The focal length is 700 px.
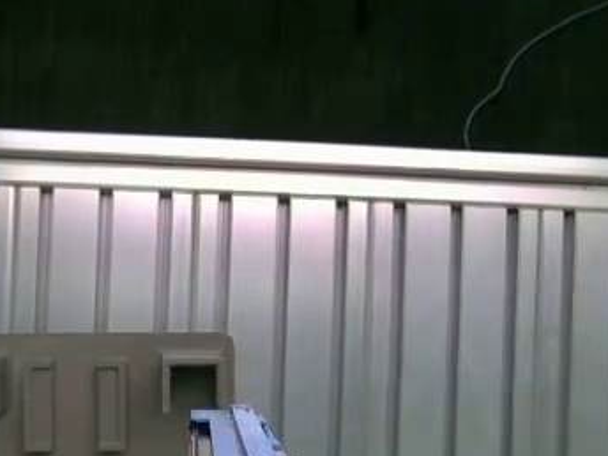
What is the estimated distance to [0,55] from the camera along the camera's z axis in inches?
48.61

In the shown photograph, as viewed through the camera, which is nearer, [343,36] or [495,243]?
[495,243]

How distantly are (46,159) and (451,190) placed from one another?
0.900 feet

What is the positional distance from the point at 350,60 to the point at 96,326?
38.91 inches

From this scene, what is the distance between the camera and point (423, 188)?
19.50 inches

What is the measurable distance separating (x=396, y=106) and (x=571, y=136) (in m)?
0.336

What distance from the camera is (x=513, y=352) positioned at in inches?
19.48

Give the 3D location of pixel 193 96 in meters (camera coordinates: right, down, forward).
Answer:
(-0.201, -0.236, 1.278)

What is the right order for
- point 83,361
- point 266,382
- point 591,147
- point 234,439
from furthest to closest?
point 591,147 → point 266,382 → point 83,361 → point 234,439

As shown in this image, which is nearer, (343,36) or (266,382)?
(266,382)

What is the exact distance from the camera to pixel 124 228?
45.7 centimetres

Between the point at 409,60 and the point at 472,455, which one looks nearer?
the point at 472,455

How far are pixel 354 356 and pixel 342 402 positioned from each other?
0.105 feet

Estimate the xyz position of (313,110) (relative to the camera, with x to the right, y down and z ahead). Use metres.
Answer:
(0.014, -0.211, 1.312)

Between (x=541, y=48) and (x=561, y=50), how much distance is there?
0.124ft

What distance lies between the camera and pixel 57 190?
1.482ft

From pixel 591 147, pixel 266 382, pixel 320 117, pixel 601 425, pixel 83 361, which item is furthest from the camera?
pixel 591 147

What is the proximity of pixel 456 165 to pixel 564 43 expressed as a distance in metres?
1.036

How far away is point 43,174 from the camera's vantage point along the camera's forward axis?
1.478 ft

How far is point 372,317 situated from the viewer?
1.577 ft

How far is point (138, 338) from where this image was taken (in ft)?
1.453

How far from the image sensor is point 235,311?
464 millimetres

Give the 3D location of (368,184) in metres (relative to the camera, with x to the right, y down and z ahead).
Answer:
(0.042, -0.028, 0.489)
